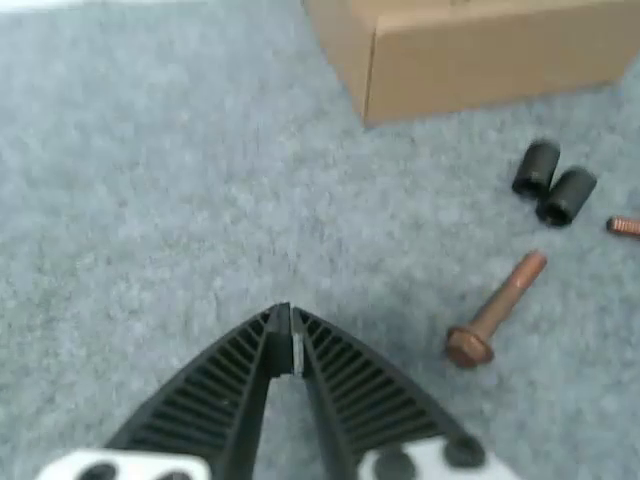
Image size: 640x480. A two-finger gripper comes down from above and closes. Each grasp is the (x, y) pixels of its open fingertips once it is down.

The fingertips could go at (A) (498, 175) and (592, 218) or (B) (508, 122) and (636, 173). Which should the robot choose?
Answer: A

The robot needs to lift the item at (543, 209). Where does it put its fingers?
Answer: [[494, 166], [604, 215]]

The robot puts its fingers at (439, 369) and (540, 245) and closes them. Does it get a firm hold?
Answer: Yes

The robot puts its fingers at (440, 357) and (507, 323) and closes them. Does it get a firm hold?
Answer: No

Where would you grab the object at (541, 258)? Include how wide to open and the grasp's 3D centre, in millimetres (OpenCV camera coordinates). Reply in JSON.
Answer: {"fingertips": [[466, 286], [535, 326]], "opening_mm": 34, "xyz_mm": [84, 30, 209]}

